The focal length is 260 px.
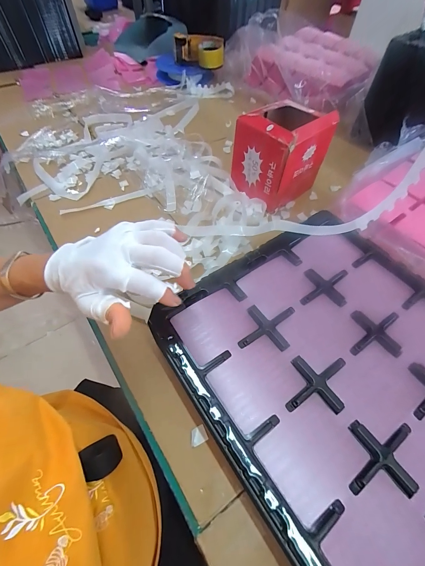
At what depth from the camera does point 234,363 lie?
293mm

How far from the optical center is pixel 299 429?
0.259 m

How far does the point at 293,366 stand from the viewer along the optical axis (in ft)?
0.969

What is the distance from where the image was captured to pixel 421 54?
59.0cm

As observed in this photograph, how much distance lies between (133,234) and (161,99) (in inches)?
30.01

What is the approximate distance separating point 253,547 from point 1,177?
88.5cm

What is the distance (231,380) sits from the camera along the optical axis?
0.933 feet

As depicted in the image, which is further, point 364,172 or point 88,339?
point 88,339

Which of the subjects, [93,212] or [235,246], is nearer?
[235,246]

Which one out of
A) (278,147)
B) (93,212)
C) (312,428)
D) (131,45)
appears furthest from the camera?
(131,45)

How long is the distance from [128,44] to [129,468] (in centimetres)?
153.0

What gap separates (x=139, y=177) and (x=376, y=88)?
0.659 meters

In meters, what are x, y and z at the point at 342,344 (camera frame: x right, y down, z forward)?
(0.158, 0.074, 0.311)

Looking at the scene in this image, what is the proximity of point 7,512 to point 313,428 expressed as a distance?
258 millimetres

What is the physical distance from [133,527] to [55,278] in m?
0.281

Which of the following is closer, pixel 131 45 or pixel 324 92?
pixel 324 92

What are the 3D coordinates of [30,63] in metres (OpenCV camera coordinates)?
(-0.649, -0.784, 0.916)

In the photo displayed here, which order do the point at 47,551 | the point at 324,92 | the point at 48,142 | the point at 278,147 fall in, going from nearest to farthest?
the point at 47,551
the point at 278,147
the point at 48,142
the point at 324,92

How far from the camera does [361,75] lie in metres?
0.799

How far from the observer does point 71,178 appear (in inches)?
22.57

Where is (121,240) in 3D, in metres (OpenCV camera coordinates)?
(-0.088, -0.042, 0.250)

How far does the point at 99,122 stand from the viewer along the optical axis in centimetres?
69.2

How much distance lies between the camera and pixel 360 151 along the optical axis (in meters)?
0.698
